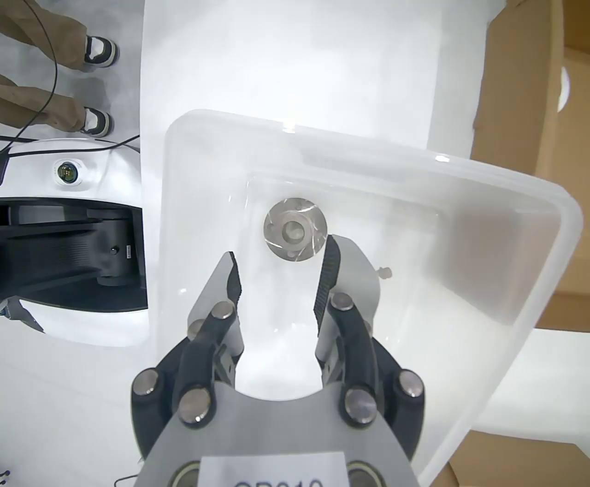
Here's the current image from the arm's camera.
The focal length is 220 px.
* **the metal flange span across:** 57 mm.
